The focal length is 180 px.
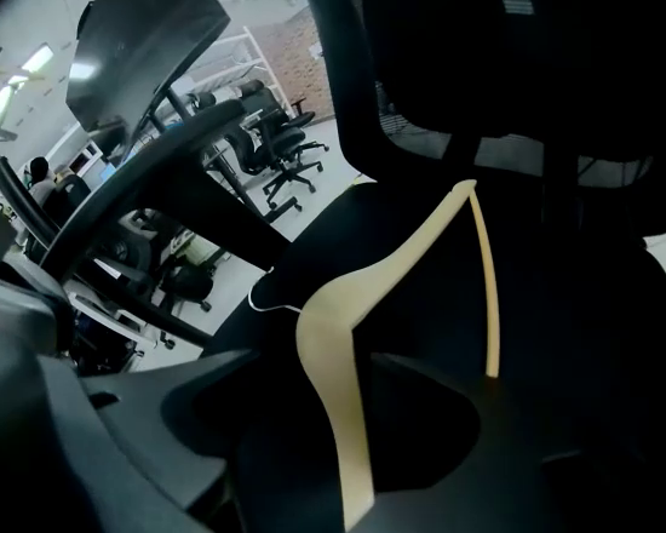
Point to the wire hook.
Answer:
[258,304]

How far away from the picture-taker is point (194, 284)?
96.7 cm

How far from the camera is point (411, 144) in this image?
8.05 inches

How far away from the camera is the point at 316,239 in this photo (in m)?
0.221

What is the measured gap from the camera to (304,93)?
283.5cm

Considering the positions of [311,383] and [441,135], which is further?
[441,135]

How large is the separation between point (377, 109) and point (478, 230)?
0.188 meters

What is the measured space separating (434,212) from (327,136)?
9.507 ft

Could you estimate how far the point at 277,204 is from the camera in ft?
4.717

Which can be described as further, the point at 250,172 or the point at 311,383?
the point at 250,172

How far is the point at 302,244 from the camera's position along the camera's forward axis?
0.733 ft

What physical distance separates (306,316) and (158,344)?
168.6cm

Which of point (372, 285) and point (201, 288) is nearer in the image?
point (372, 285)

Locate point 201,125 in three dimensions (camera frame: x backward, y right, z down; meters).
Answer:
(-0.106, -0.109, -0.118)

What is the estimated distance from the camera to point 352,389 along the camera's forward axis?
0.376 feet

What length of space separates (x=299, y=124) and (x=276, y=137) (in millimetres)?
707

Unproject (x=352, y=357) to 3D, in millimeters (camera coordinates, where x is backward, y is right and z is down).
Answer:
(-127, 15, 67)

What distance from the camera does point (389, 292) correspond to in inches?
5.96
